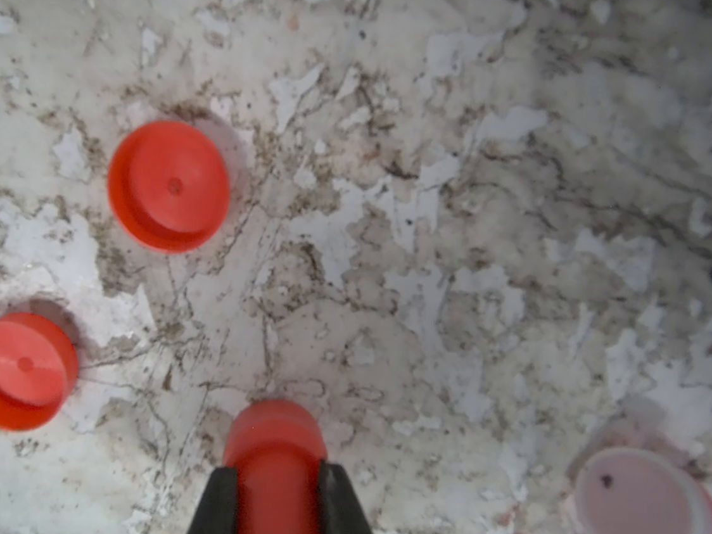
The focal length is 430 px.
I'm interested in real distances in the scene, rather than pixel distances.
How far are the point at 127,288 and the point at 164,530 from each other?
0.07 meters

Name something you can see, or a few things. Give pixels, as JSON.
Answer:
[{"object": "rounded red cylindrical stamp", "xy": [274, 435]}]

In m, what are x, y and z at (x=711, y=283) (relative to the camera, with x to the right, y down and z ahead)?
(0.086, 0.003, 0.127)

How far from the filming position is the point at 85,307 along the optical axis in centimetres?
9.4

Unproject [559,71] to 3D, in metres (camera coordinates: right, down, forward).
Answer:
(0.044, -0.041, 0.106)

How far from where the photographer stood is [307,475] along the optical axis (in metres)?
0.09

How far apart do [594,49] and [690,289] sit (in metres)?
0.06

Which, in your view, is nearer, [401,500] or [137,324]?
[137,324]

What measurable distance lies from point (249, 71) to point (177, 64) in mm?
16

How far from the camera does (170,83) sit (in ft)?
0.28

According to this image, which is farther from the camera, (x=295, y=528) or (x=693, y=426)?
(x=693, y=426)

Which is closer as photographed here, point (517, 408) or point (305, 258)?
point (305, 258)

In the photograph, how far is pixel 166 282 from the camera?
0.10m

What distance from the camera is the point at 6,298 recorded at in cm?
8.9

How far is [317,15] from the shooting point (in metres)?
0.09

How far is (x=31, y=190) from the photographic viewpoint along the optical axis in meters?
0.09

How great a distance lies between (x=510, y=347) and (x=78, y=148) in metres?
0.12

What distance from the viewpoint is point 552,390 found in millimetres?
126
